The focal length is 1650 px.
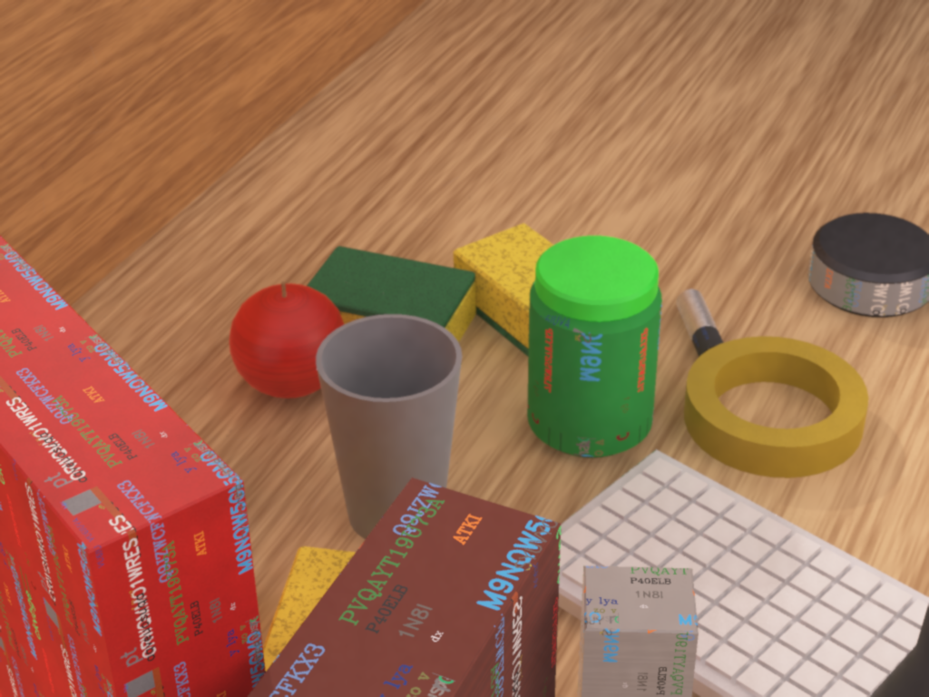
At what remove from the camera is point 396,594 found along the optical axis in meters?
0.605

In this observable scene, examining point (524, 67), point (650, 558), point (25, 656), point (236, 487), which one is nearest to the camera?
point (236, 487)

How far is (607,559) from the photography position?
90.0 cm

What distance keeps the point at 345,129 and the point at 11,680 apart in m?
0.711

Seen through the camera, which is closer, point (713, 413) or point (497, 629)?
point (497, 629)

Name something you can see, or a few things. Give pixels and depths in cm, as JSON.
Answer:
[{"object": "battery", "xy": [698, 320], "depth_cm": 107.7}]

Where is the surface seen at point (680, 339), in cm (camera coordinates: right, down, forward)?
(14.3, -0.6, 109.0)

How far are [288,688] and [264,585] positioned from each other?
34.4 centimetres

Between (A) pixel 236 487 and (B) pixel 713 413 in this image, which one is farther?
(B) pixel 713 413

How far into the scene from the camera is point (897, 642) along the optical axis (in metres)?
0.849

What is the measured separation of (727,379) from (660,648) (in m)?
0.428

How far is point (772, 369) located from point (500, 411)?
0.175 meters

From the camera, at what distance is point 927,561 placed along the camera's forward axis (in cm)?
92.1

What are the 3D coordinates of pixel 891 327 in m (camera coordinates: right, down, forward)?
(0.284, -0.014, 1.099)

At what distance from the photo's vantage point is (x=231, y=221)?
1212 mm

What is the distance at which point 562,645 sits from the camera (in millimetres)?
872

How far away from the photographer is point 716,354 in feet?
3.401

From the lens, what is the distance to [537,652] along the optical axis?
0.652 metres
